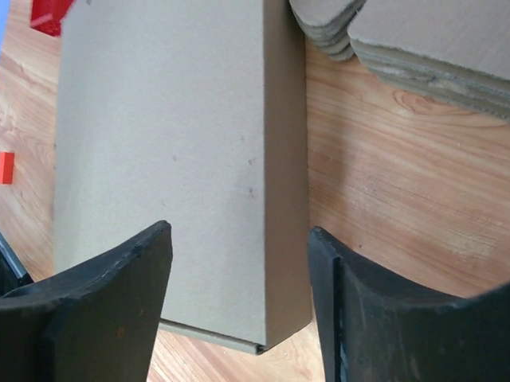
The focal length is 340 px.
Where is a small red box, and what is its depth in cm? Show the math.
Position in the image: (5, 158)
Opposite edges: (4, 184), (6, 152)
Size in the image = sqrt((6 - 4)^2 + (184 - 152)^2) = 32 px
Real size: about 5.0 cm
Distance from the camera = focal length * real size / size in the image = 340 * 5.0 / 32 = 53.1 cm
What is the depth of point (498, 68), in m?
0.137
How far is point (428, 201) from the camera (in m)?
0.190
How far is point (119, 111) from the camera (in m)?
0.259
